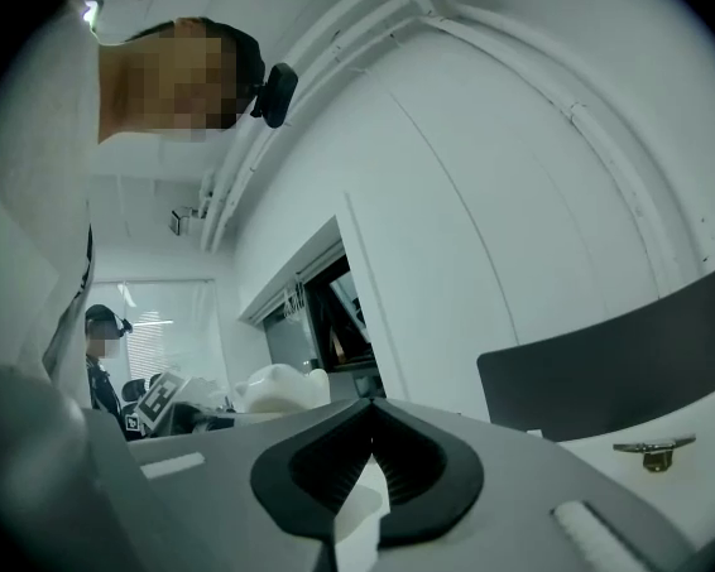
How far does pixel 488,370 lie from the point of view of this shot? 0.323 metres
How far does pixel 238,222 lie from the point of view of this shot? 2.413 metres
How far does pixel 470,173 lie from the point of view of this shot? 0.558 metres
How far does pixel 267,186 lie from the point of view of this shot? 1.739 metres
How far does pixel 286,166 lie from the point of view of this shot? 1.474 metres
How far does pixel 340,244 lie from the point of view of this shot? 1.197 metres
